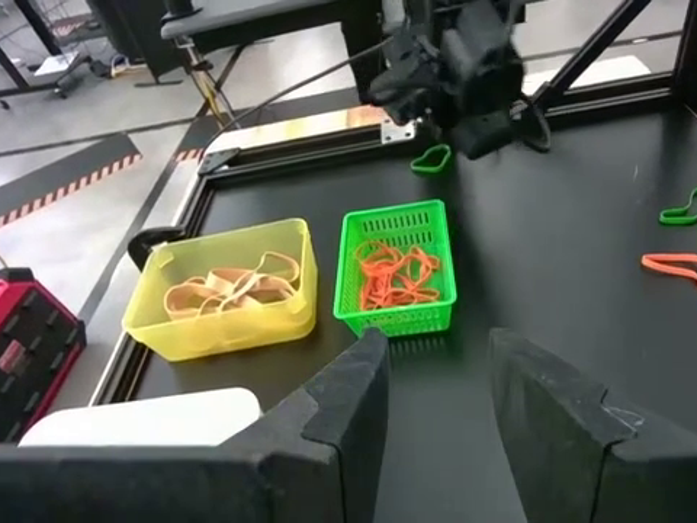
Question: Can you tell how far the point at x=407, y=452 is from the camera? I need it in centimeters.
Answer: 38.3 centimeters.

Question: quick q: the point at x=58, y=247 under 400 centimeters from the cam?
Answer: Yes.

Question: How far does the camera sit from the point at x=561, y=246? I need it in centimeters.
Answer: 49.7 centimeters.

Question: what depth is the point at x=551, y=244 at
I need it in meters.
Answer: 0.502 meters.

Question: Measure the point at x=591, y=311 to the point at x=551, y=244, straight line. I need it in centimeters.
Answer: 10.0 centimeters.

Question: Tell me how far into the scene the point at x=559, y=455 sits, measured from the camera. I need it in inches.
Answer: 2.6 inches.

